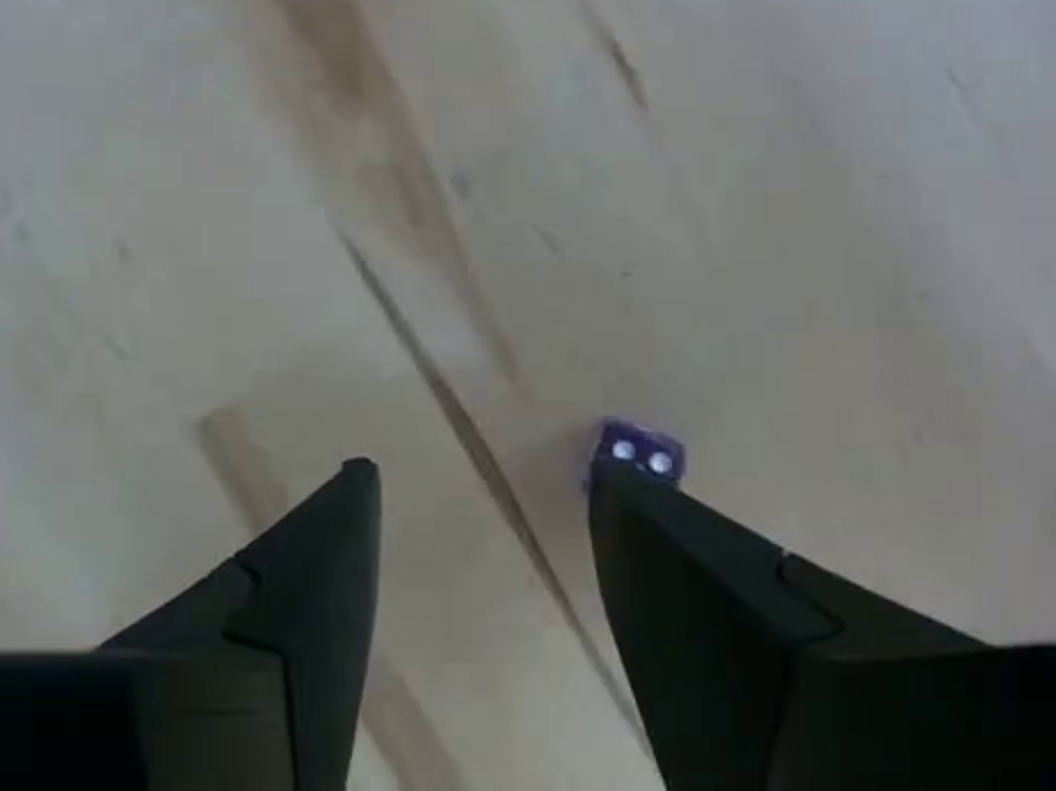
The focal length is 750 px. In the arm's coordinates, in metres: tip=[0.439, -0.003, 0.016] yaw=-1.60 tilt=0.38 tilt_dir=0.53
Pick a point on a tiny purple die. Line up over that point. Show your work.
Tiny purple die: at (654, 446)
Going straight down, the gripper lands at: (517, 477)
Gap right in the picture ≈ 0.023 m
Gap up in the picture ≈ 0.007 m
Picture right, in the arm's axes = (cos(yaw), sin(yaw)) = (cos(-1.60), sin(-1.60)) = (-0.029, -1.000)
Picture up, in the arm's axes = (-sin(yaw), cos(yaw)) = (1.000, -0.029)
Move = gap right · picture right + gap up · picture up = 0.023 · (-0.029, -1.000) + 0.007 · (1.000, -0.029) = (0.006, -0.023) m
New position = tip + move = (0.439, -0.003) + (0.006, -0.023) = (0.445, -0.026) m
Length of the move = √(0.006² + (-0.023)²) = 0.024 m
Lined up before the move (within 0.02 m)? 0.024 ≥ 0.02, so no
